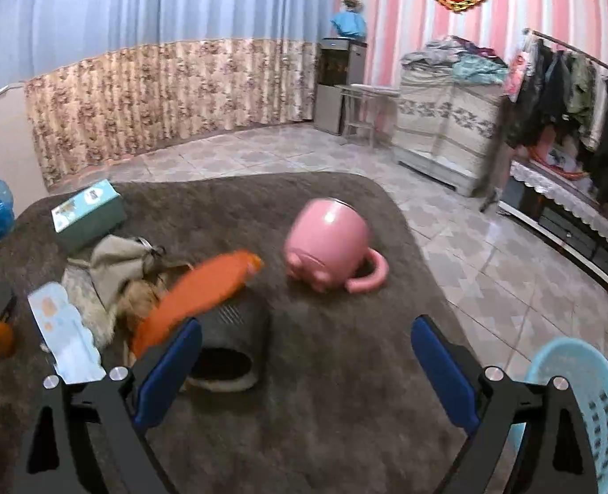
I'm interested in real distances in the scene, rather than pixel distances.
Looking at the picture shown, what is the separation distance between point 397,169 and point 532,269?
4.117ft

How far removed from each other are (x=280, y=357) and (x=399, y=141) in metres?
2.10

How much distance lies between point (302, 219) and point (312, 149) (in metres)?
2.04

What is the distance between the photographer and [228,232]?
342 mm

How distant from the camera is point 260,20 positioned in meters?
1.86

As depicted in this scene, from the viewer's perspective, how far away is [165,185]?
0.41m

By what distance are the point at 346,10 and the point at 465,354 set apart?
3126 mm

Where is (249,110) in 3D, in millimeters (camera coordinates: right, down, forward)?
(-549, -1354, 2447)

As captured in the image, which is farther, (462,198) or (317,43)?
(317,43)

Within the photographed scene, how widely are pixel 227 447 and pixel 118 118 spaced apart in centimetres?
240.2

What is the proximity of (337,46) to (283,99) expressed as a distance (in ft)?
2.65

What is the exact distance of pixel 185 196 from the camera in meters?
0.39

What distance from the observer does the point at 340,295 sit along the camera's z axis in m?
0.27

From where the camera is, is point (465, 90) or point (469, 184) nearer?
point (465, 90)

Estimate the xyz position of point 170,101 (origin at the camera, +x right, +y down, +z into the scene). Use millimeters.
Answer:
(-1161, -1251, 1918)

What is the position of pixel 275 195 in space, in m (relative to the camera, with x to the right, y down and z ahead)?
(-0.043, -0.078, 0.406)

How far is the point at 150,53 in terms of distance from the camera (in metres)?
1.50

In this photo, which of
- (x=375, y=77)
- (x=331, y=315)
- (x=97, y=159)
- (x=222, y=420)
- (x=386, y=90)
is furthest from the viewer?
(x=375, y=77)

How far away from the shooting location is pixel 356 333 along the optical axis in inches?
9.37

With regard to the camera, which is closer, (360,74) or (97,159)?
(97,159)

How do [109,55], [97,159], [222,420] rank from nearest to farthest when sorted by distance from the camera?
1. [222,420]
2. [109,55]
3. [97,159]

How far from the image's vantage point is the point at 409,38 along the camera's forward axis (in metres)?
1.82

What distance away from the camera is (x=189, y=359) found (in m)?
0.09
